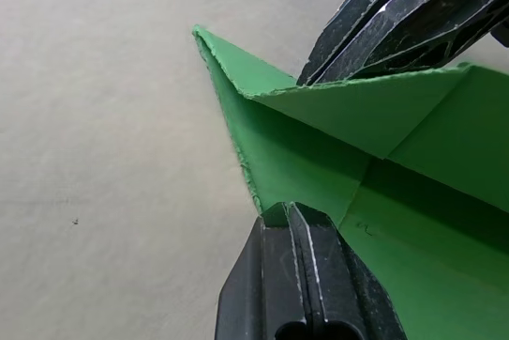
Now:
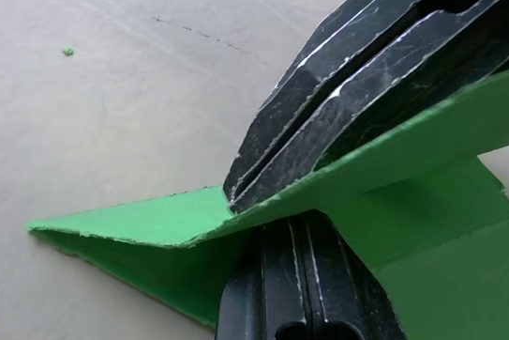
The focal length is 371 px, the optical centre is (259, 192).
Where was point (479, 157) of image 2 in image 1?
out of view
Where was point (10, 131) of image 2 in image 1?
[113, 42]
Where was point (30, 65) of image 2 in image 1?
out of view
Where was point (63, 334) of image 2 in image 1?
[164, 198]
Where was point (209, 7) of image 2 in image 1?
out of view
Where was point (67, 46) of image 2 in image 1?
out of view
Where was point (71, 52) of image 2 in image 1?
out of view
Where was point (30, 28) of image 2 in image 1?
out of view
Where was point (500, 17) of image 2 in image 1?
out of view
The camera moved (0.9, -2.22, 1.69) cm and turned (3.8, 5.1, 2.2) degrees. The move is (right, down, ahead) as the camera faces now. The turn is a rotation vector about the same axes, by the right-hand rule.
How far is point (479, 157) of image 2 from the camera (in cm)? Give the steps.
Match in image 1: out of view, so can't triangulate
Estimated depth ≈ 14.1 cm
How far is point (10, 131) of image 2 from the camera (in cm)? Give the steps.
Match in image 1: (113, 42)
Lens distortion: small
Corrected for the turn = (113, 42) rotated by (-3.8, -5.1, -2.2) degrees = (72, 71)
Parallax in x = 72 - 10 = 62 px
Pixels from centre = 72 - 259 = -187 px
Depth = (focal length × move right - pixels from centre × move ahead) / parallax = (371 × 0.9 - (-187) × 1.69) / 62 = (333.9 - (-316.03)) / 62 = 649.93 / 62 = 10.5 cm
